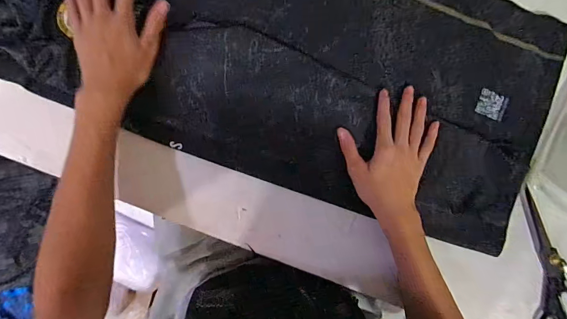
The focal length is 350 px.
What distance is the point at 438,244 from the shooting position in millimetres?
510

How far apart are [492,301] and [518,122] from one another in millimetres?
261

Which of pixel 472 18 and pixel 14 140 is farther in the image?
pixel 472 18

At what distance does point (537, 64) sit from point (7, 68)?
70.4cm

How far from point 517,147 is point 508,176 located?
0.136 ft

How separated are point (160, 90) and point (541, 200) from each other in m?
0.543

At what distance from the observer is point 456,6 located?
0.502m

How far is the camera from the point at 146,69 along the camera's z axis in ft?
1.374

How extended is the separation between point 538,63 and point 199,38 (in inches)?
18.91

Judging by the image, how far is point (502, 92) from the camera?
51.2 cm

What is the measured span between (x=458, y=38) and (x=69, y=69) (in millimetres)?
521

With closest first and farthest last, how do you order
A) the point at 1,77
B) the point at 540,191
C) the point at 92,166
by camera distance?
1. the point at 92,166
2. the point at 1,77
3. the point at 540,191

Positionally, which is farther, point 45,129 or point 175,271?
point 175,271

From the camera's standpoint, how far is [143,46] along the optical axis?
41.5 centimetres

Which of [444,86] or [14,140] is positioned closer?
[14,140]

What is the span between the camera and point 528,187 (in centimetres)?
50.0

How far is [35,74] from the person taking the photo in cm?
40.5

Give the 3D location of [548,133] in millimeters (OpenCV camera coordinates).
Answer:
(367, -34, 505)

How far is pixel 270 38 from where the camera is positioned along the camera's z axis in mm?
465

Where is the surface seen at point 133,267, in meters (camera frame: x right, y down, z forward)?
(-0.519, 0.373, 1.143)

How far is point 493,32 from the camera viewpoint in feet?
1.736

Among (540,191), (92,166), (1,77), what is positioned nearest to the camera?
(92,166)

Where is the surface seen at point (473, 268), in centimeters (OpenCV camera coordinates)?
(27.1, 15.7, 50.4)
